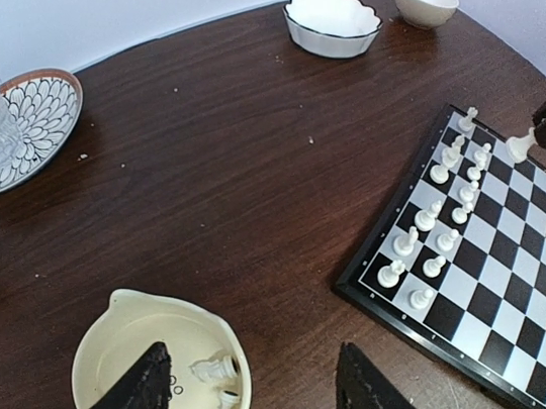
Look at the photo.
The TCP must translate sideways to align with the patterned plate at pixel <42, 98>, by twenty-nine centimetres to the left.
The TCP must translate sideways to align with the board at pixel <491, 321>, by twenty centimetres to the right.
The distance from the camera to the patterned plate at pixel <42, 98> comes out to thirty-nine centimetres.
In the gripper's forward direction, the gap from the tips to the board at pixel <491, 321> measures ten centimetres.
